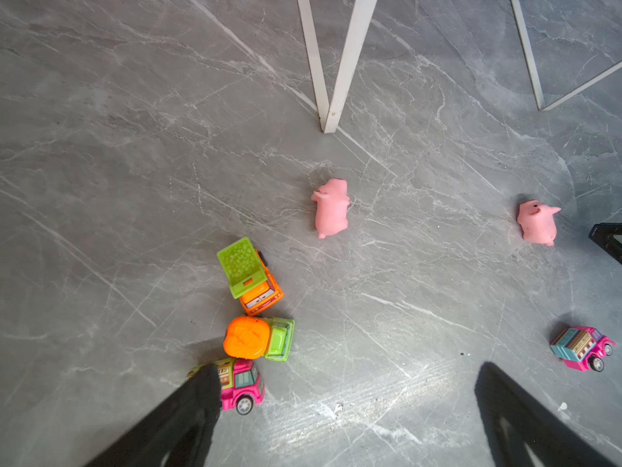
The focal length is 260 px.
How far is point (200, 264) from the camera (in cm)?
21.2
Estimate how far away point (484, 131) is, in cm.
30.4
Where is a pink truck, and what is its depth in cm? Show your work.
Position in the image: (581, 346)
Edges: (570, 368), (592, 327)
Apparent span = √((592 − 570)² + (368 − 327)²) = 47 px
Actual span ≈ 4.6 cm
Distance from the camera = focal length × actual span / apparent span = 260 × 4.6 / 47 = 25.4 cm
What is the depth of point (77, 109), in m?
0.204
